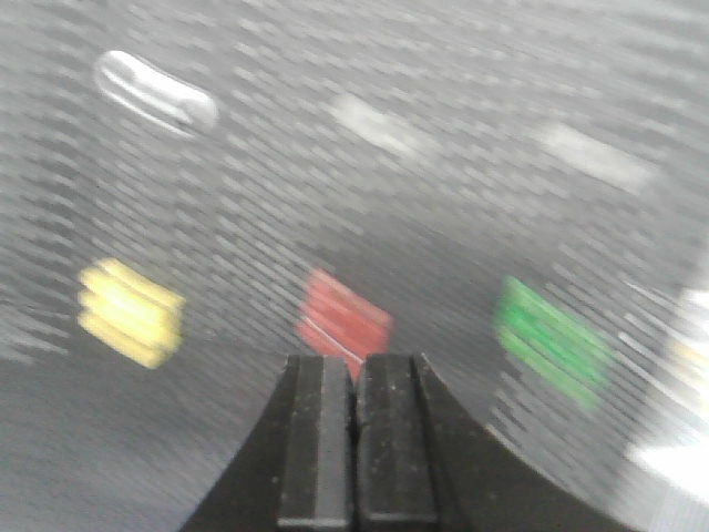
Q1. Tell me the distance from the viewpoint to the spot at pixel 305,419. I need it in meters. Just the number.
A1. 0.085

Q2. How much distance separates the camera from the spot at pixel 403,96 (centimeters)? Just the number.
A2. 40.1

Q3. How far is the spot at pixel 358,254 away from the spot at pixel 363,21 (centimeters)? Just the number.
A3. 17.0

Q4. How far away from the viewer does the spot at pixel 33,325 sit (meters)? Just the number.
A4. 0.455

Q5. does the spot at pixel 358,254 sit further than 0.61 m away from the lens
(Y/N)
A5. N

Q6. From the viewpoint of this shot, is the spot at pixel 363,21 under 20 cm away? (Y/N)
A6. N

